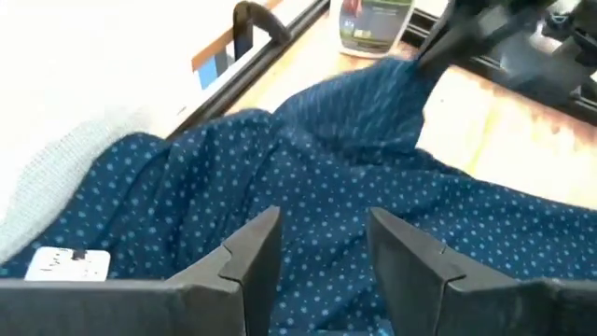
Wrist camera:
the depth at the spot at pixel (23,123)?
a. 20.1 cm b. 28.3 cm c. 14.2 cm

a.

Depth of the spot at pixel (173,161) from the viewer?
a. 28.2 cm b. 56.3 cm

a.

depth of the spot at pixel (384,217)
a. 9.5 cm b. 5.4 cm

a.

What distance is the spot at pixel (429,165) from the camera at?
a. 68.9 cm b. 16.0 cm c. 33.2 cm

c.

